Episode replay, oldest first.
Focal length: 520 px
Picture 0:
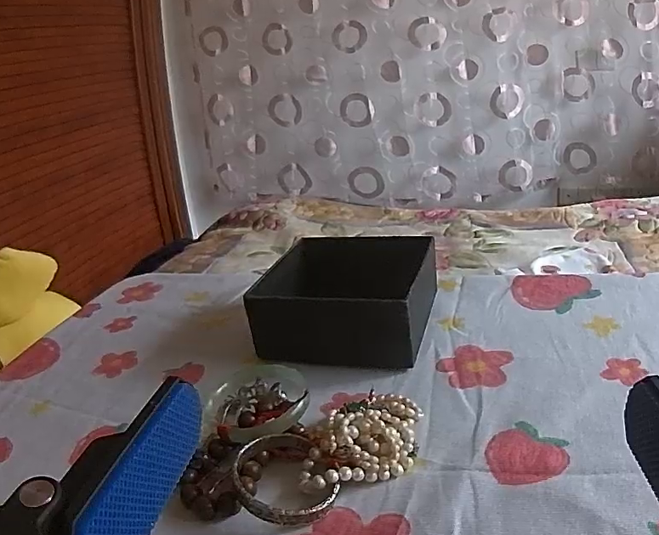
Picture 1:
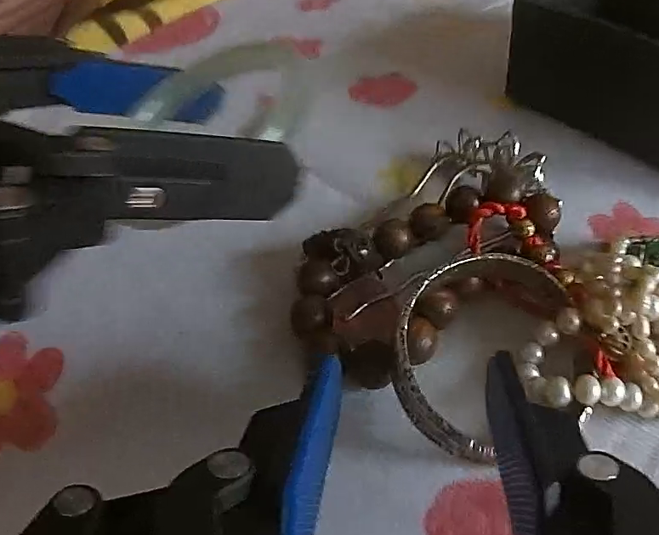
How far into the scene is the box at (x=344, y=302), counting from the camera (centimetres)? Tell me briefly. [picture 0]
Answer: Roughly 36.6 centimeters.
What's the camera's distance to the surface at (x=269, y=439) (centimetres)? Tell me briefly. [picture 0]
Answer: 29.6 centimeters or so.
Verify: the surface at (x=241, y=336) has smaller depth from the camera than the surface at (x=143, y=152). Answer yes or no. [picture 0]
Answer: Yes.
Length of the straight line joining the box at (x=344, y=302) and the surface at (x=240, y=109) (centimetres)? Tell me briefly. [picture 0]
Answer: Close to 213.0 centimeters.
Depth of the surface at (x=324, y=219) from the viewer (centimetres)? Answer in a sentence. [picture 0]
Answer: It's about 151.5 centimeters away.
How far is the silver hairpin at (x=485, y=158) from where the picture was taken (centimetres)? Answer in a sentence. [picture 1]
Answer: The depth is 18.9 centimeters.
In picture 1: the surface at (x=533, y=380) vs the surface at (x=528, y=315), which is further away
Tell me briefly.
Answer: Probably the surface at (x=528, y=315).
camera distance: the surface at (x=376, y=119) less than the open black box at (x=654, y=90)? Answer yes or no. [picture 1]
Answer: No.
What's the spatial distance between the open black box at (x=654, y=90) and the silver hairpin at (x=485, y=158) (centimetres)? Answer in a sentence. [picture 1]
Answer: The distance is about 7.7 centimeters.
